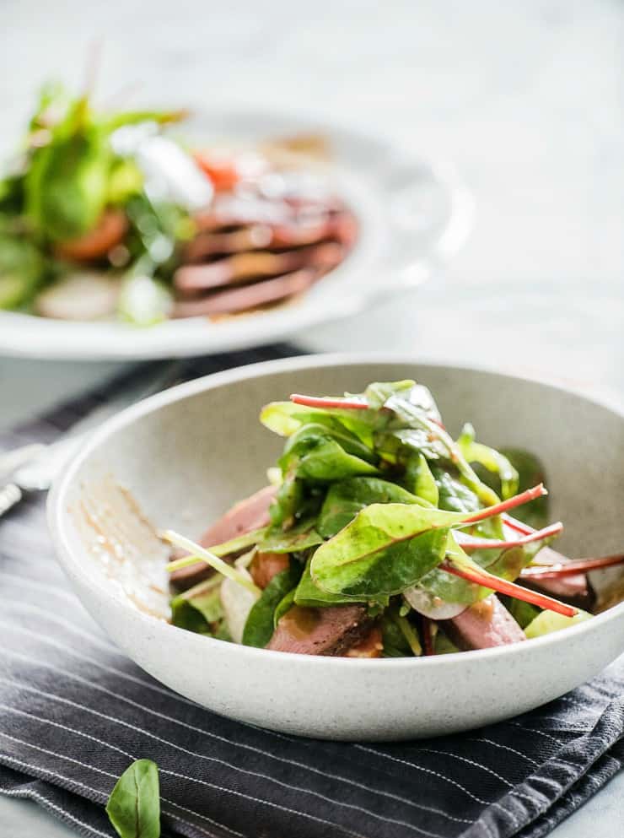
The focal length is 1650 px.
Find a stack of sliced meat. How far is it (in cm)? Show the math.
Position in the image: (261, 246)
Edges: (175, 294), (342, 202)
Size in the image = √((342 - 175)² + (294 - 202)²) = 191 px
Physical size ≈ 9.2 cm
Depth = focal length × physical size / size in the image = 1650 × 9.2 / 191 = 79.5 cm
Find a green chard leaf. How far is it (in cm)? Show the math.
Position in the image: (384, 549)
Edges: (313, 580), (463, 516)
Size in the image = √((463 - 313)² + (580 - 516)²) = 163 px
Physical size ≈ 4.5 cm
Depth = focal length × physical size / size in the image = 1650 × 4.5 / 163 = 45.6 cm
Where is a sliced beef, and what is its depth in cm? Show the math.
Position in the image: (226, 532)
Edges: (174, 586), (274, 486)
Size in the image = √((274 - 174)² + (586 - 486)²) = 141 px
Physical size ≈ 4.4 cm
Depth = focal length × physical size / size in the image = 1650 × 4.4 / 141 = 51.5 cm
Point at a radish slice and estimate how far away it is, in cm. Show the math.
Position in the image: (79, 297)
Edges: (34, 305), (119, 290)
Size in the image = √((119 - 34)² + (305 - 290)²) = 86 px
Physical size ≈ 4.0 cm
Depth = focal length × physical size / size in the image = 1650 × 4.0 / 86 = 76.7 cm
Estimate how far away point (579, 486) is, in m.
0.55
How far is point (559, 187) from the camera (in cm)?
96.1
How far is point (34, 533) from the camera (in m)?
0.58
